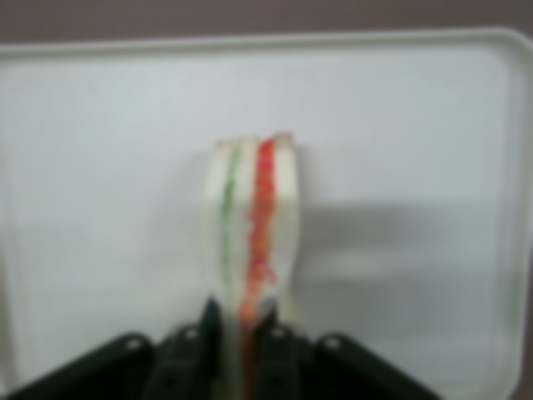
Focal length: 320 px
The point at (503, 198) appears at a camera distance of 22 cm.
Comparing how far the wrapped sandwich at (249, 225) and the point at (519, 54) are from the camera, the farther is the point at (519, 54).
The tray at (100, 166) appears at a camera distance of 22 cm.
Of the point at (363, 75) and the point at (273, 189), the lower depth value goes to the point at (273, 189).
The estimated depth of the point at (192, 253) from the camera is 23 cm.
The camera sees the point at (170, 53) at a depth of 21 cm.
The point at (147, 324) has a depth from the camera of 24 cm.
